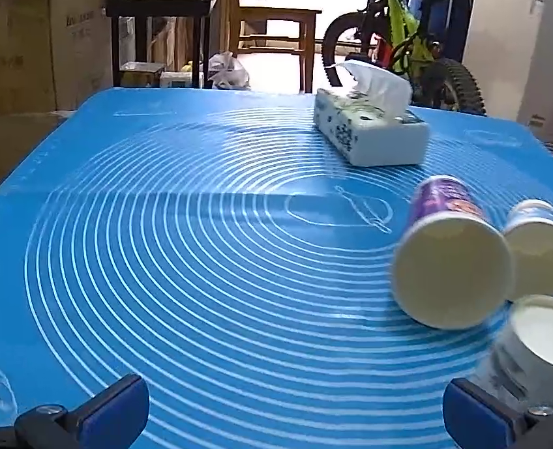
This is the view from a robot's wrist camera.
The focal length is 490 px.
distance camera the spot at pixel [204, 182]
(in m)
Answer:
Roughly 0.464 m from the viewpoint.
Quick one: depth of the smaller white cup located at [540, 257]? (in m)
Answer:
Depth: 0.311 m.
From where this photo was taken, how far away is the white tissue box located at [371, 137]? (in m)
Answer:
Depth: 0.493 m.
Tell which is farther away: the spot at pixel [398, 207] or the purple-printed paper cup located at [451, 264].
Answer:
The spot at pixel [398, 207] sits farther back.
